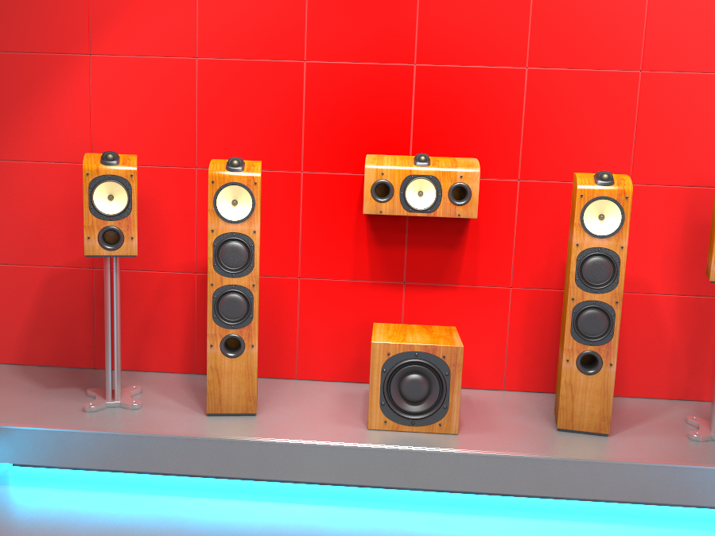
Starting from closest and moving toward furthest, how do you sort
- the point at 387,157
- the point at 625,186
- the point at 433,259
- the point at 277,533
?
the point at 277,533 < the point at 625,186 < the point at 387,157 < the point at 433,259

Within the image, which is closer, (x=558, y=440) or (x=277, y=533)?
(x=277, y=533)

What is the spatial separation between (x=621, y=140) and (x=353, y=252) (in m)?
1.31

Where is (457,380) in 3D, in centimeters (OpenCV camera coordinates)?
(39, 44, 275)

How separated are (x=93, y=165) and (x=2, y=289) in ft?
3.58

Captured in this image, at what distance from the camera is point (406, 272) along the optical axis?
10.9ft

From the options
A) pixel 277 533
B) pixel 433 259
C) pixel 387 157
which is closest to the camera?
pixel 277 533

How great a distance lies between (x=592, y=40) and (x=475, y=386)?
1.66m

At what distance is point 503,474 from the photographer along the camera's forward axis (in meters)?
2.61

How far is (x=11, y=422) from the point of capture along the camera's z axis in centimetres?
272

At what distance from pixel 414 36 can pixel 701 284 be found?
1.73m

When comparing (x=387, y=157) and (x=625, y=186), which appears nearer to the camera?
(x=625, y=186)

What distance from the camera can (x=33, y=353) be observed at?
11.4 ft

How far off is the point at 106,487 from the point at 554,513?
1.74 m

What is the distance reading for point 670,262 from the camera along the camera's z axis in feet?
10.7

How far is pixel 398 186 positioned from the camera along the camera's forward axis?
9.98ft

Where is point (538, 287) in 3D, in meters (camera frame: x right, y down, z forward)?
(0.84, 0.09, 3.30)

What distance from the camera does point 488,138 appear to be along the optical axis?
322cm

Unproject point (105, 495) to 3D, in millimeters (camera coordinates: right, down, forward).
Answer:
(-965, 872, 2683)

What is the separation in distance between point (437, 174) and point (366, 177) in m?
0.30

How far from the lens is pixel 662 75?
3148mm

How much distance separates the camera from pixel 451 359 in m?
2.74
